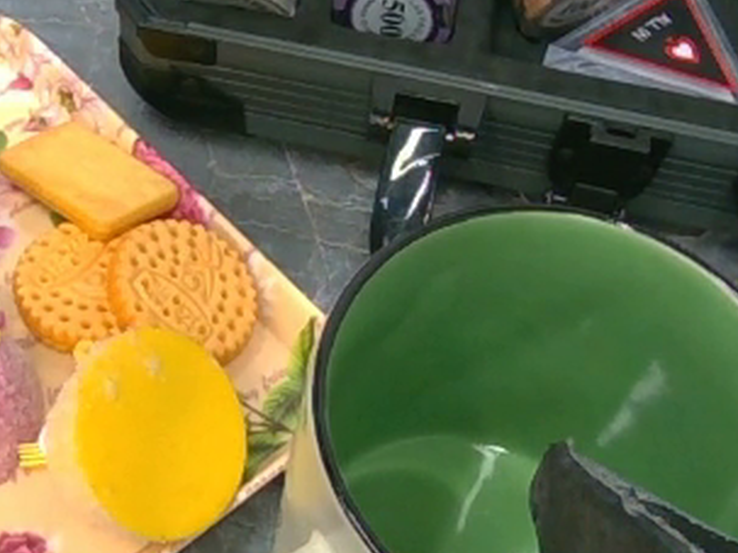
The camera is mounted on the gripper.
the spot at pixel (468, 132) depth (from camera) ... 33.8 cm
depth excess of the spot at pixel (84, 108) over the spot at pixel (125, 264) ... 5.8 cm
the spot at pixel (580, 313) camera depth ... 25.4 cm
